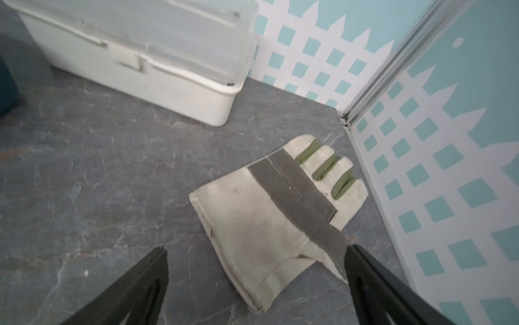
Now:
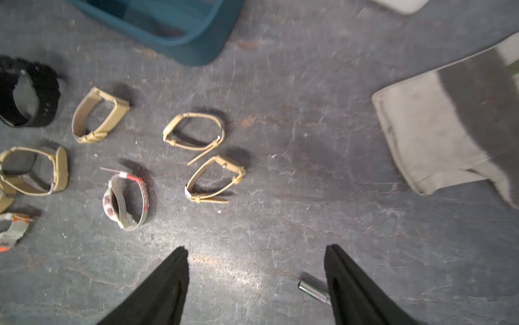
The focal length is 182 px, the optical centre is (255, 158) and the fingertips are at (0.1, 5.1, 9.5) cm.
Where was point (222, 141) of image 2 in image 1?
out of view
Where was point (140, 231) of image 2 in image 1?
out of view
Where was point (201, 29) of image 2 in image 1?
out of view
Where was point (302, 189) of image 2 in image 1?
out of view
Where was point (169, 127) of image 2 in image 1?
out of view
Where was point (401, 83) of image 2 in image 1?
[217, 180]
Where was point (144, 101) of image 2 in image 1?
out of view
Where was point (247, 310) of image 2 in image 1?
out of view
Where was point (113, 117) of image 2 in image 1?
out of view
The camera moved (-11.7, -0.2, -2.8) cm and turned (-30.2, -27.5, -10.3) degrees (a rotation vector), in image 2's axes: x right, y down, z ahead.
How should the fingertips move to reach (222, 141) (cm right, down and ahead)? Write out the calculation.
Match in image 1: out of view, so can't triangulate
Depth ≈ 22.6 cm
Right of the camera ≈ -4.2 cm
Down from the camera ≈ -2.0 cm
From the fingertips = (right, down, depth) − fingertips = (-4.2, -2.0, 22.6) − (0.1, 5.1, 9.5) = (-4.3, -7.1, 13.1) cm
Is that point where the fingertips would close? no
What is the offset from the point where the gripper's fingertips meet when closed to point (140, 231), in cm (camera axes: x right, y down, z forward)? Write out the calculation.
Match in image 1: out of view, so can't triangulate
Depth ≈ 23.3 cm
Right of the camera ≈ -14.7 cm
Down from the camera ≈ 8.7 cm
From the fingertips = (right, down, depth) − fingertips = (-14.7, 8.7, 23.3) − (0.1, 5.1, 9.5) = (-14.8, 3.6, 13.8) cm
Is that point where the fingertips would close? no
